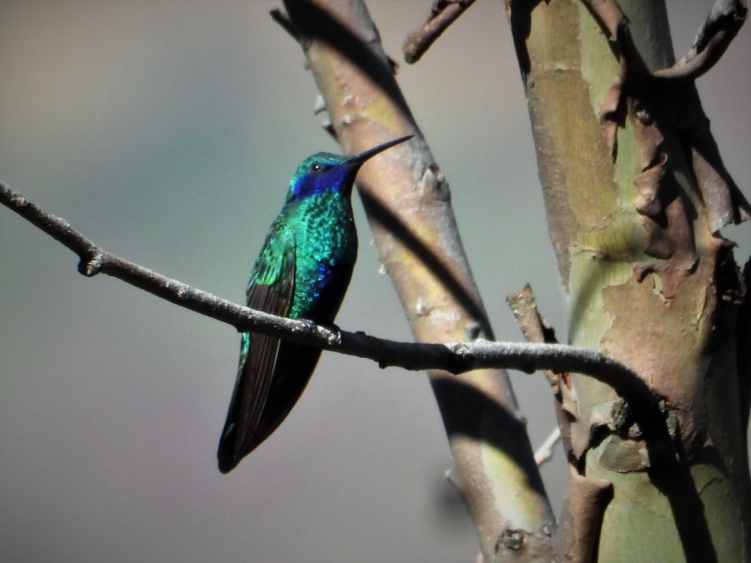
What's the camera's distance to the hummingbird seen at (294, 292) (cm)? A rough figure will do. approximately 37 cm
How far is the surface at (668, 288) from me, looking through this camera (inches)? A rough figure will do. approximately 11 in
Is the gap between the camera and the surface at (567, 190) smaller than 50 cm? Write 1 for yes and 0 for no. 1
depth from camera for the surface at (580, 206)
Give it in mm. approximately 294 mm
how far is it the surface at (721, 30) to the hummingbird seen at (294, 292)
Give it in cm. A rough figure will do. approximately 16 cm
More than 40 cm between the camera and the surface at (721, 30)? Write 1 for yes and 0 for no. 0
